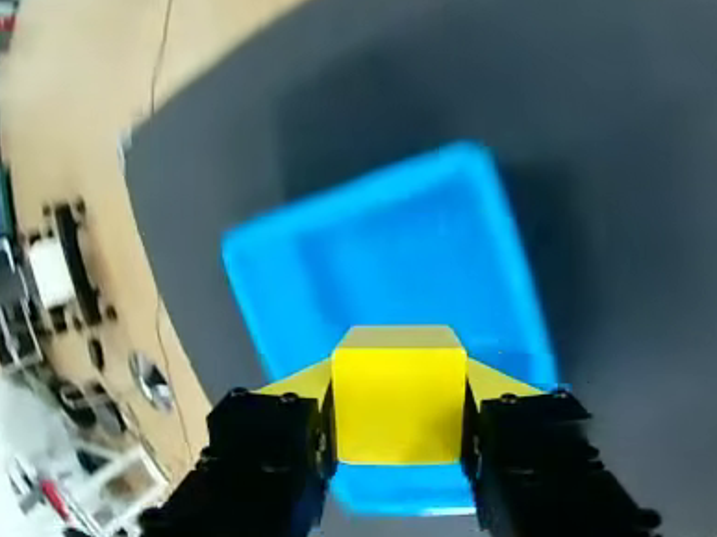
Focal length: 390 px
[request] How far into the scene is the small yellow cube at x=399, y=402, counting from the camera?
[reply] Somewhere near 10.5 centimetres.
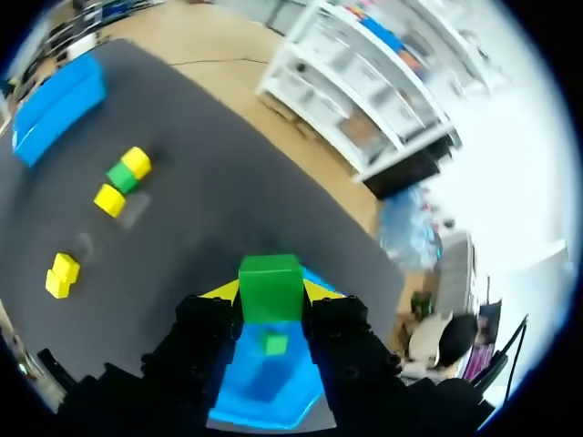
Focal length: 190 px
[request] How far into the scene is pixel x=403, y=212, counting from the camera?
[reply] Somewhere near 137.3 centimetres.
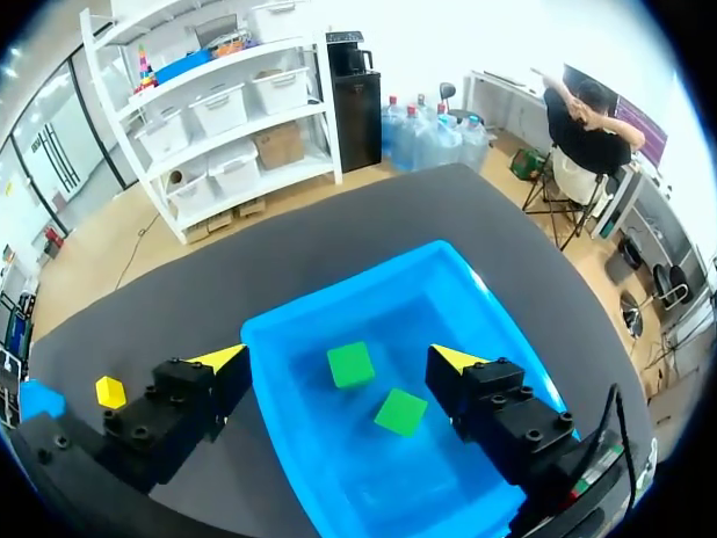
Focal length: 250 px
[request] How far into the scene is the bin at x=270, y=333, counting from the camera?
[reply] Somewhere near 16.0 centimetres.
